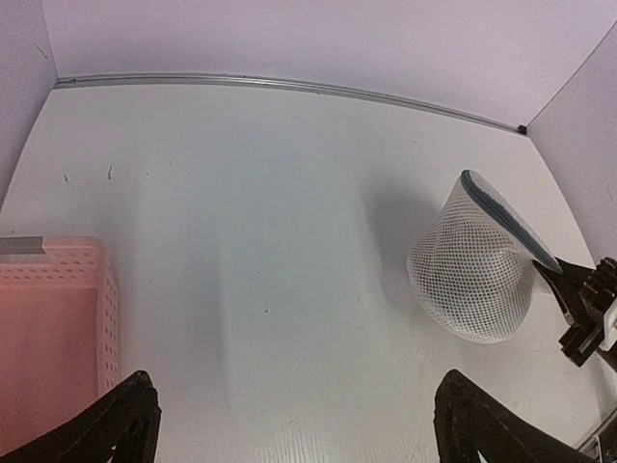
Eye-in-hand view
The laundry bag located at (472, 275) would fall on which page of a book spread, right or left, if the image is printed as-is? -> right
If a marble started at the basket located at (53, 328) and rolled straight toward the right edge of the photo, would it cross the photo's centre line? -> yes
